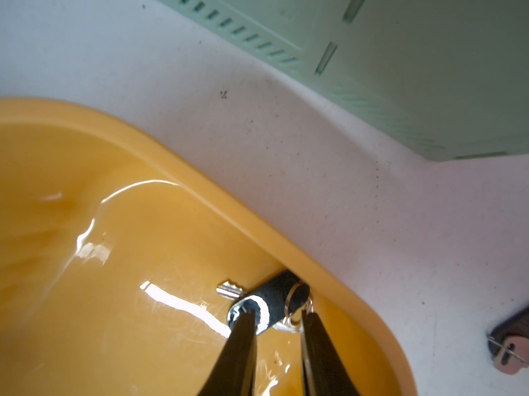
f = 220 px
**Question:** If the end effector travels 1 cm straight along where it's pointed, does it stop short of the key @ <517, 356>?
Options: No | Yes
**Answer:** Yes

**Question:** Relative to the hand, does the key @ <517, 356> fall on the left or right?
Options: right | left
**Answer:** right

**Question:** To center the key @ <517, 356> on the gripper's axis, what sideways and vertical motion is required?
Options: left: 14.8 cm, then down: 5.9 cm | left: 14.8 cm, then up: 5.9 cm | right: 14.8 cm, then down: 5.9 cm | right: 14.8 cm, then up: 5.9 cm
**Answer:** right: 14.8 cm, then down: 5.9 cm

